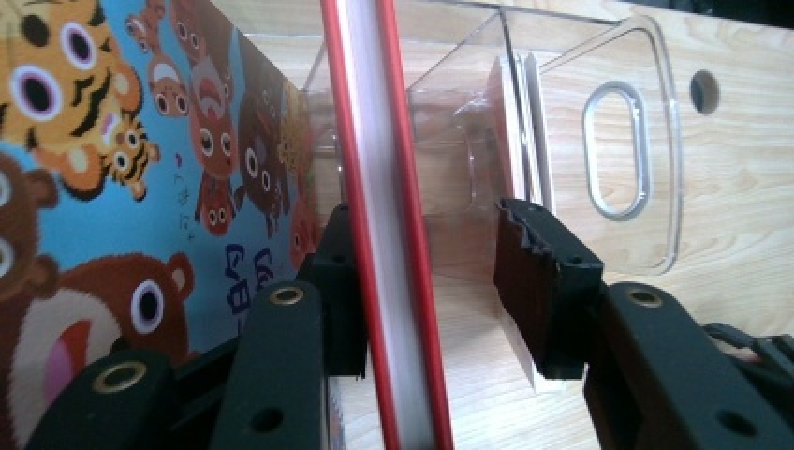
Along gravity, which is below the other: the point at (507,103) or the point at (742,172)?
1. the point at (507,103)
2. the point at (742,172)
2. the point at (742,172)
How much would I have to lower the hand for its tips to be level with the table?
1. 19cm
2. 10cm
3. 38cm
1. 19cm
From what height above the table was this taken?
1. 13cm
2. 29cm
2. 29cm
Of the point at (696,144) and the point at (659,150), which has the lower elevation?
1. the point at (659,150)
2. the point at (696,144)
2. the point at (696,144)
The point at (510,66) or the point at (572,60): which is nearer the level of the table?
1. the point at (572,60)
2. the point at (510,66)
1. the point at (572,60)
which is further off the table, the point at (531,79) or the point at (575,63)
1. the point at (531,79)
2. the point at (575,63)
1. the point at (531,79)
